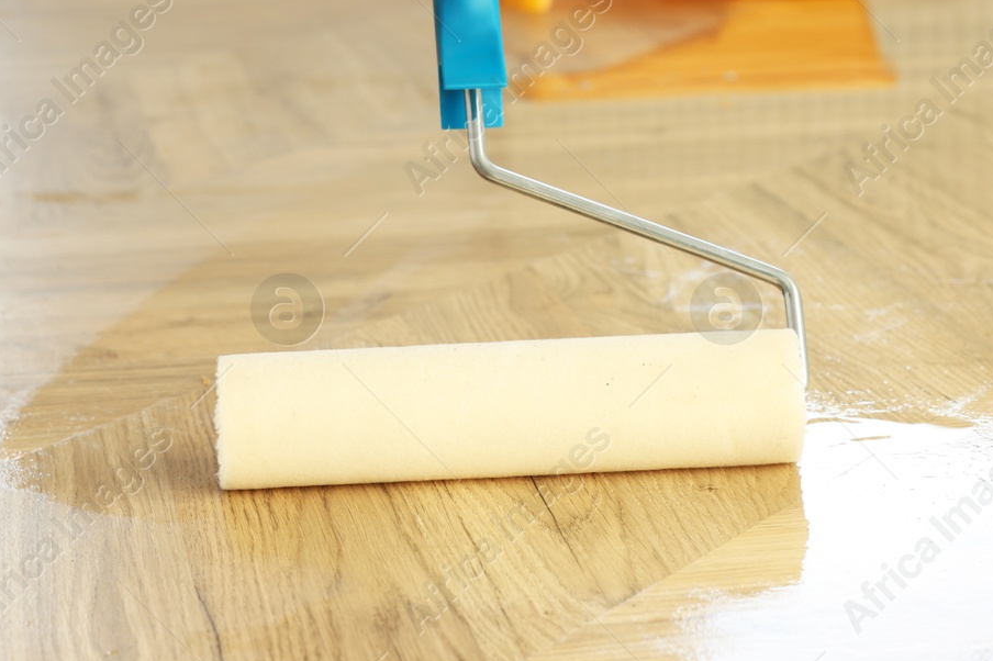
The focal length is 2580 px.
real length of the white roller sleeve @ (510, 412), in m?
0.270 m

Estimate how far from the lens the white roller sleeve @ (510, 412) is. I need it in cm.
117.4 cm

